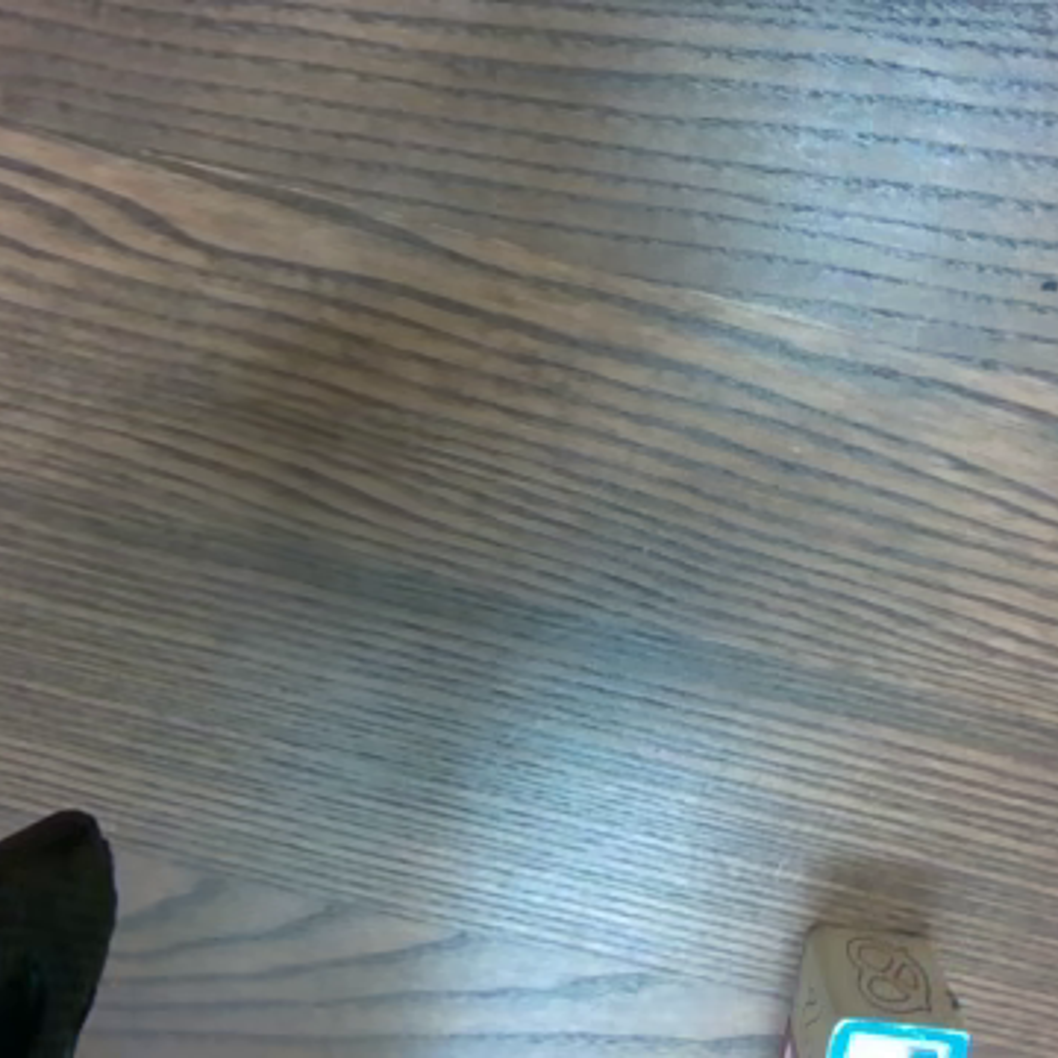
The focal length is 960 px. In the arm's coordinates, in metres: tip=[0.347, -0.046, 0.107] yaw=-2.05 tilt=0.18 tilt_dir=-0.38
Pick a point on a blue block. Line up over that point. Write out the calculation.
Blue block: pixel (886, 1012)
Where the gripper would land: (601, 538)
Error right in the picture: about 0.066 m
Error up in the picture: about -0.102 m
Picture right, in the arm's axes = (cos(yaw), sin(yaw)) = (cos(-2.05), sin(-2.05)) = (-0.461, -0.887)
Picture up, in the arm's axes = (-sin(yaw), cos(yaw)) = (0.887, -0.461)
Move = error right * picture right + error up * picture up = 0.066 * (-0.461, -0.887) + (-0.102) * (0.887, -0.461) = (-0.121, -0.012) m
New position = tip + move = (0.347, -0.046) + (-0.121, -0.012) = (0.226, -0.058) m
Distance to move = sqrt((-0.121)^2 + (-0.012)^2) = 0.122 m
Lined up to begin with (within 0.02 m)? 0.122 >= 0.02, so no
